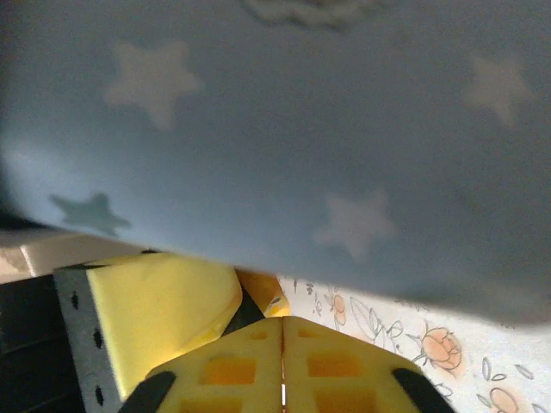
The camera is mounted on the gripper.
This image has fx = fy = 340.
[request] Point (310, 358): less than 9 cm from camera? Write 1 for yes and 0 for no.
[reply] 1
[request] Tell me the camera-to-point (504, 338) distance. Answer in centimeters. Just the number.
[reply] 11.2
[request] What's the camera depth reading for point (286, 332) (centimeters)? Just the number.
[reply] 7.9
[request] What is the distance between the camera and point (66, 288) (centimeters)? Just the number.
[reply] 10.3
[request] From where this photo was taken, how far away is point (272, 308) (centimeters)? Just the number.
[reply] 9.7
